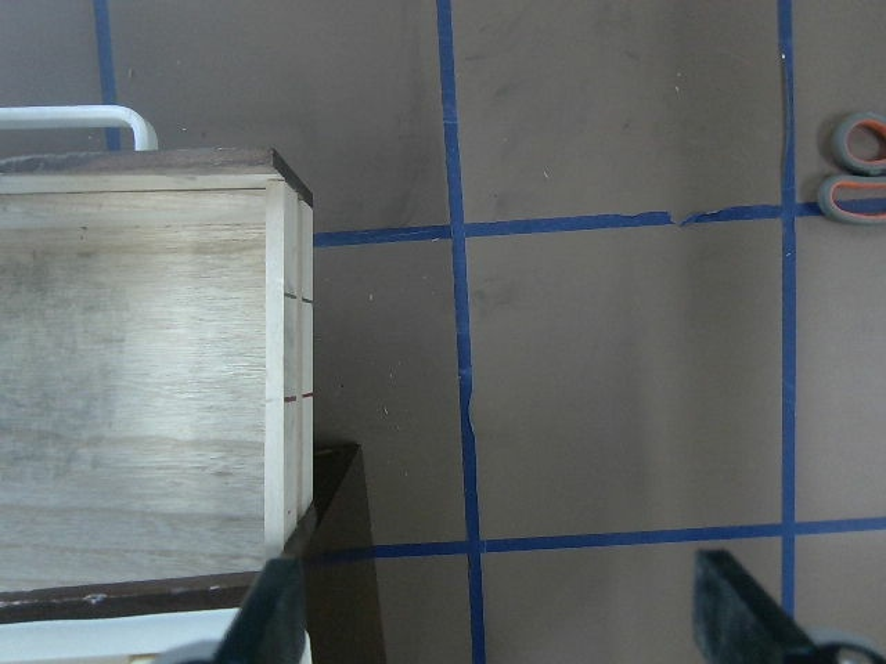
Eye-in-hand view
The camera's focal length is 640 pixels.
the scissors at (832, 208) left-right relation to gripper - right
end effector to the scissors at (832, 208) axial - 30.2 cm
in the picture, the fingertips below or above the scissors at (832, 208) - below
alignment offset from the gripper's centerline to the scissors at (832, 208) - right by 25.5 cm, then up by 11.5 cm
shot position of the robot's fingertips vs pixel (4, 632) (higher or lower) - higher
